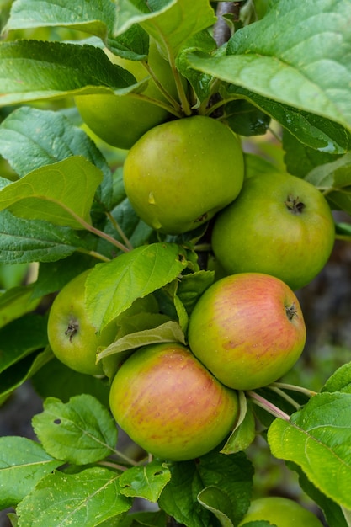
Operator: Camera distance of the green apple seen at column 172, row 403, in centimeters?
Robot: 50.5 cm.
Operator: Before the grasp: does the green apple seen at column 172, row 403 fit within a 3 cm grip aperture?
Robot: No.
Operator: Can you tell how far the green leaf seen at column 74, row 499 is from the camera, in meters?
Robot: 0.522 m.
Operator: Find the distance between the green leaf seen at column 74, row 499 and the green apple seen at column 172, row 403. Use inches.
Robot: 3.2 in.
